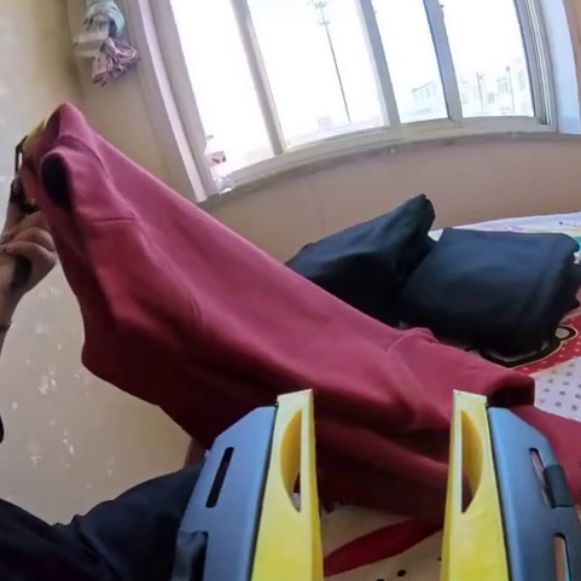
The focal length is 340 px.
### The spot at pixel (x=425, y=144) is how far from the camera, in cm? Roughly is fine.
143

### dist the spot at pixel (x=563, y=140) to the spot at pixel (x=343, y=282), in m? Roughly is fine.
1.51

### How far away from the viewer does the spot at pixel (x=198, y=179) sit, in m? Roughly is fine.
1.64

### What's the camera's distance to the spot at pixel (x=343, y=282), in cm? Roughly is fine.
65

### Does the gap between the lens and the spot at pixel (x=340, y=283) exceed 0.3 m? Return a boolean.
true

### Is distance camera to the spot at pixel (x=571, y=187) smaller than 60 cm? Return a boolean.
false

